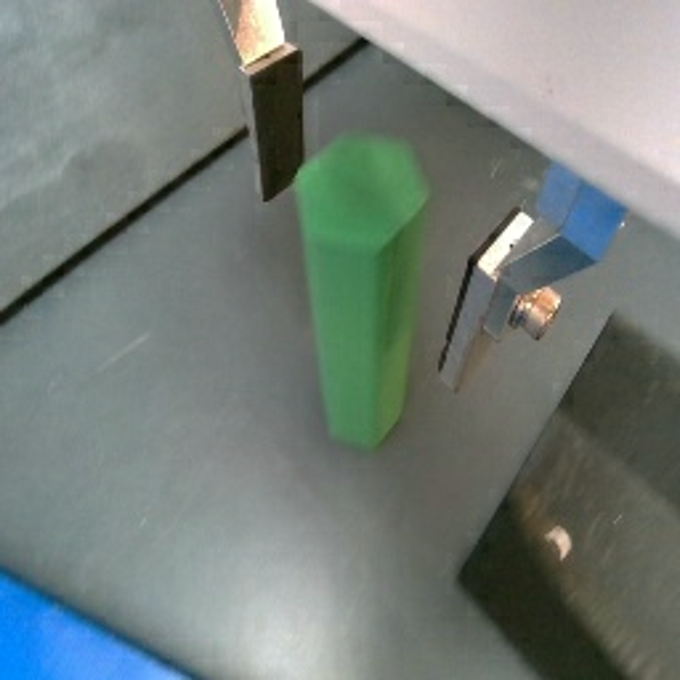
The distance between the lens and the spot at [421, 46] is 3 in.
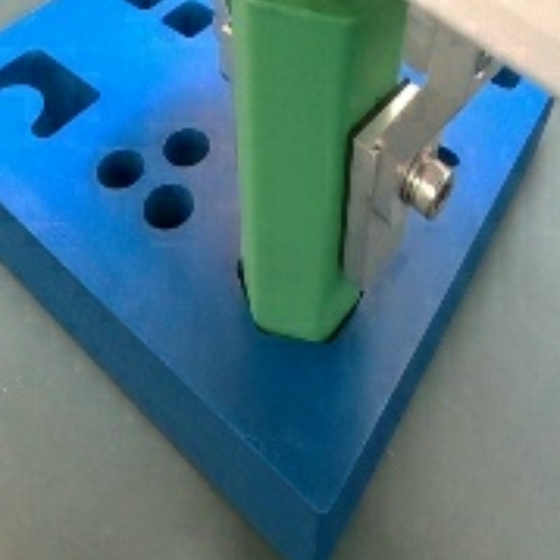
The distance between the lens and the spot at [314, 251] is 5 in.
